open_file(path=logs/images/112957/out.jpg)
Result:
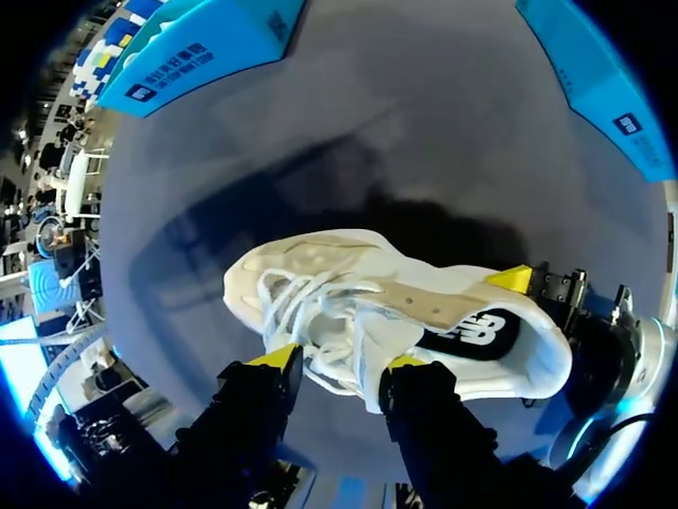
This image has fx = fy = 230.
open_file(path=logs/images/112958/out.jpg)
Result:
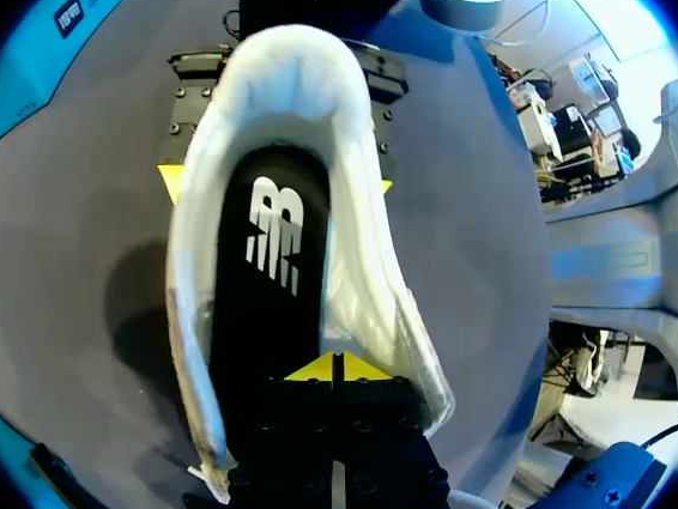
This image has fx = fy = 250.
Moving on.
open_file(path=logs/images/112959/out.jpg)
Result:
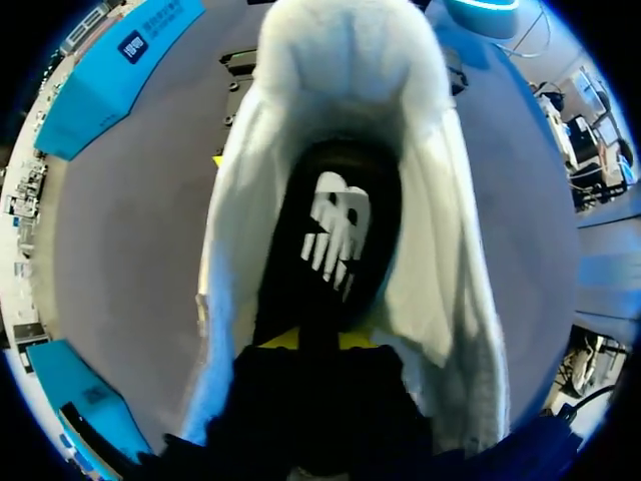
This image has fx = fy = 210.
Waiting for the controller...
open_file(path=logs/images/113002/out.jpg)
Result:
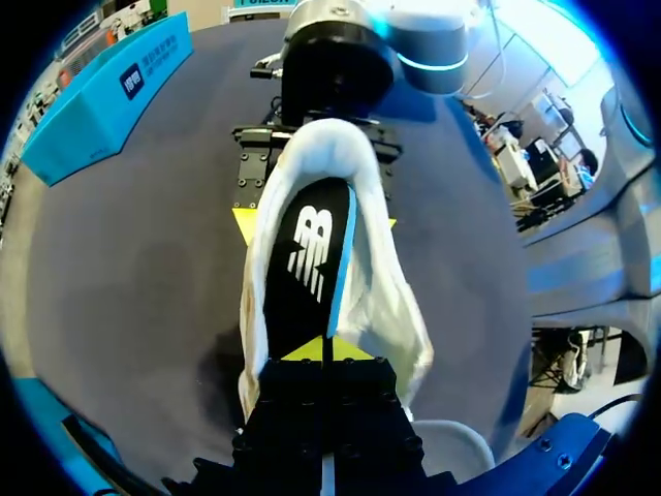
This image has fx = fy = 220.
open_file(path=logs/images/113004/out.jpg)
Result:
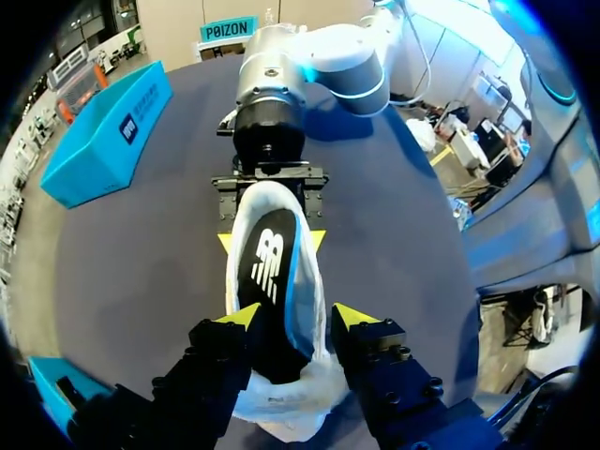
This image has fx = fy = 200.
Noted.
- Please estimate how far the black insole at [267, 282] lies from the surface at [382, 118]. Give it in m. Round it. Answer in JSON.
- {"answer_m": 0.46}
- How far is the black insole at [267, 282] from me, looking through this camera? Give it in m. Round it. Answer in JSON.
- {"answer_m": 0.15}
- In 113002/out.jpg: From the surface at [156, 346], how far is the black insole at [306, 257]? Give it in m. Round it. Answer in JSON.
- {"answer_m": 0.18}
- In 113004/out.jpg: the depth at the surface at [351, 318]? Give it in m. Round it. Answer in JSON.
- {"answer_m": 0.10}
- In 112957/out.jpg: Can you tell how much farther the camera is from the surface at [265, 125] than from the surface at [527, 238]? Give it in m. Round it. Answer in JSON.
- {"answer_m": 0.05}
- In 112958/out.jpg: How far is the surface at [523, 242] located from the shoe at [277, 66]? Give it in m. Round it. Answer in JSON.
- {"answer_m": 0.31}
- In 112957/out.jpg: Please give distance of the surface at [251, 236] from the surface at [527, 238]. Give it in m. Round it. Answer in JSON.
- {"answer_m": 0.30}
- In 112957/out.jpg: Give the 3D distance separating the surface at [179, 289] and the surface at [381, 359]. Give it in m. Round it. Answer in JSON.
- {"answer_m": 0.31}
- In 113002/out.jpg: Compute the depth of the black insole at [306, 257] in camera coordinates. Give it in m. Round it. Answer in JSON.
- {"answer_m": 0.11}
